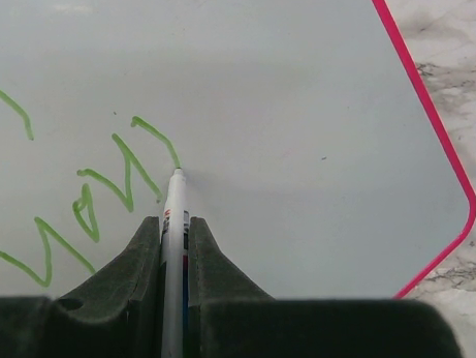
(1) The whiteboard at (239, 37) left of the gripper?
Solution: No
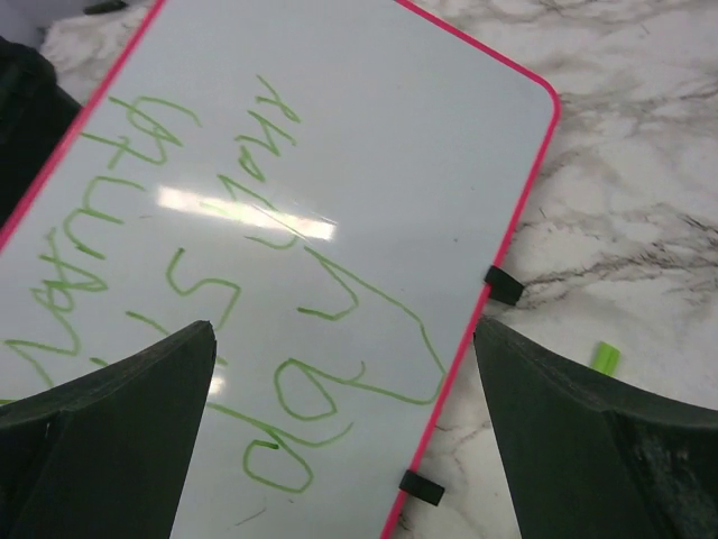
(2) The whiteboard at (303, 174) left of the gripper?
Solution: Yes
